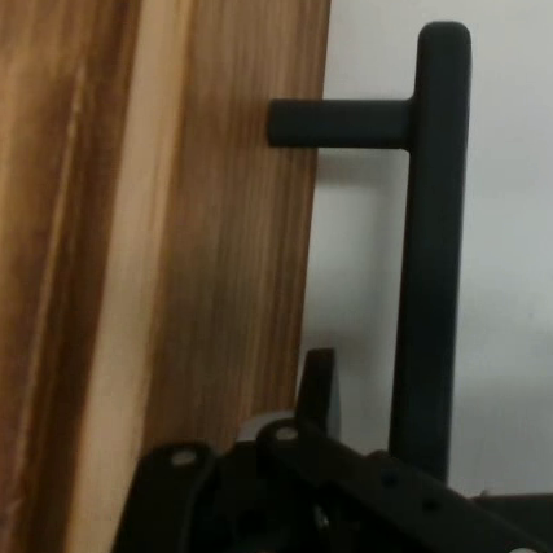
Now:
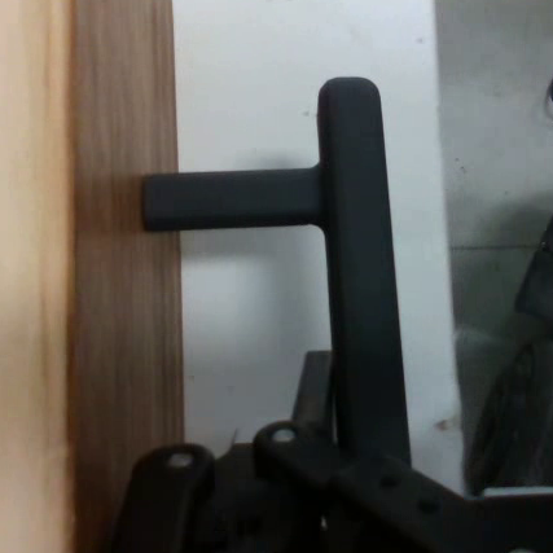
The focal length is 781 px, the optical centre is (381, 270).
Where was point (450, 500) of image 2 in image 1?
on the gripper
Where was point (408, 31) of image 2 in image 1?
out of view
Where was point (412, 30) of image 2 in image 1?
out of view
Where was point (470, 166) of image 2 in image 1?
out of view
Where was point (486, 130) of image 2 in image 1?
out of view
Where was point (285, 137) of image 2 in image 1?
out of view
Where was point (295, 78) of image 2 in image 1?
out of view
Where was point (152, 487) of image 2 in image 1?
on the gripper
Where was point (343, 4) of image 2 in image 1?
out of view
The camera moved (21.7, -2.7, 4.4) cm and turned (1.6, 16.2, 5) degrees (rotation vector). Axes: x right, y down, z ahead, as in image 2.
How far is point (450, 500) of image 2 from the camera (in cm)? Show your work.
Match in image 1: it moves with the camera, so can't triangulate
Depth by eye ≈ 10.7 cm
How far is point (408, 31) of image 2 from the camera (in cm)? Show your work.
Match in image 1: out of view, so can't triangulate
Depth by eye ≈ 26.5 cm
